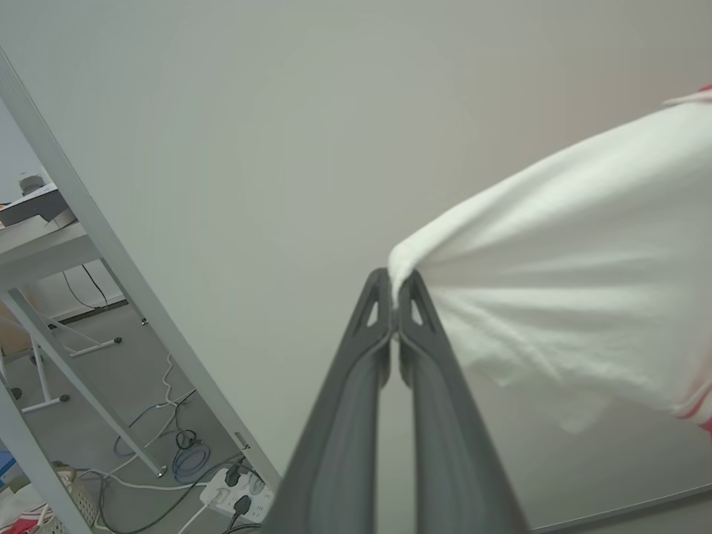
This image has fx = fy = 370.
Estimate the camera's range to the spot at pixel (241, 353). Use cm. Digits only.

40.5

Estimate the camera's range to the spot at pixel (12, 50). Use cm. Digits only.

28.1

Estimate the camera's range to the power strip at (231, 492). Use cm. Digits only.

92.4

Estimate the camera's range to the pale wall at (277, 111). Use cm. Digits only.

29.0

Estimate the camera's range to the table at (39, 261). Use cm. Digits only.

47.6

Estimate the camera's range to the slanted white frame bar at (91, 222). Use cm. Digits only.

34.7

